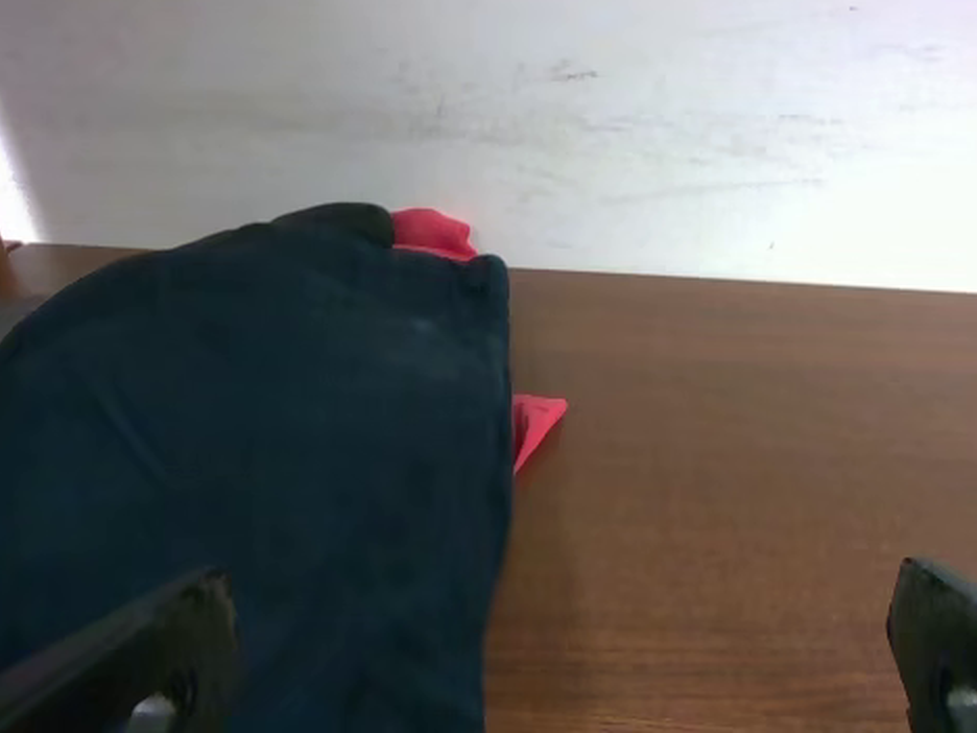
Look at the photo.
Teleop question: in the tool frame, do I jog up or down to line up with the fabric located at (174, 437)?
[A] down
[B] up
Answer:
[A]
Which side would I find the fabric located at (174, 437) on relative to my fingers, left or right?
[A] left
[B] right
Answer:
[A]
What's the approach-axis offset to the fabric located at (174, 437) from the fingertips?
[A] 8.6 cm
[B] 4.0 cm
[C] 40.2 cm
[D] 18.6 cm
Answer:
[D]
